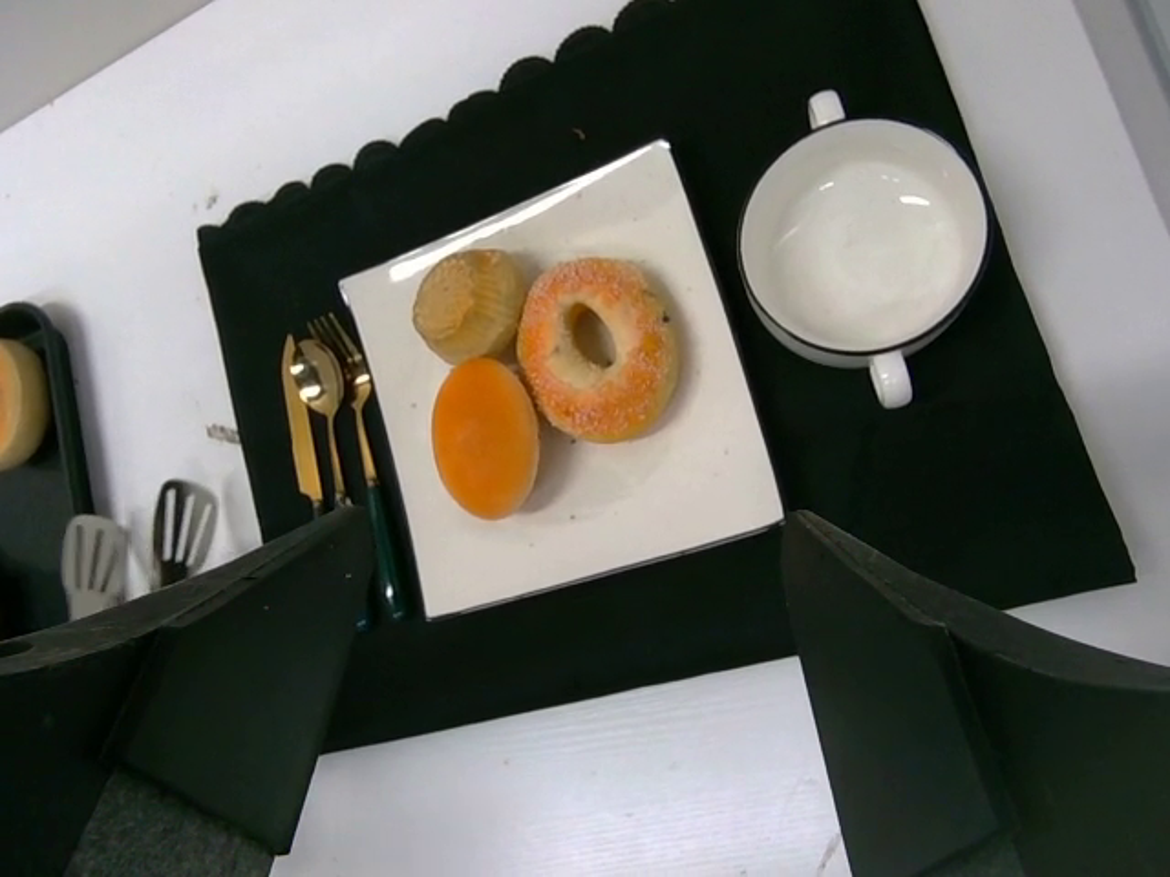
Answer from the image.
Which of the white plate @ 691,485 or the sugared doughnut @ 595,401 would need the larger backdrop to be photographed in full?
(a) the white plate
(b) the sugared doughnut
(a)
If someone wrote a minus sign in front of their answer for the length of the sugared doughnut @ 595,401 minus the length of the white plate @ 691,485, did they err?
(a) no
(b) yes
(a)
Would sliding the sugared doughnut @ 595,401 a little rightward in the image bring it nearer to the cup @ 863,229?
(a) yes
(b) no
(a)
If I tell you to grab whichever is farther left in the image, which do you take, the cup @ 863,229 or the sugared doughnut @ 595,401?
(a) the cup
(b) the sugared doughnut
(b)
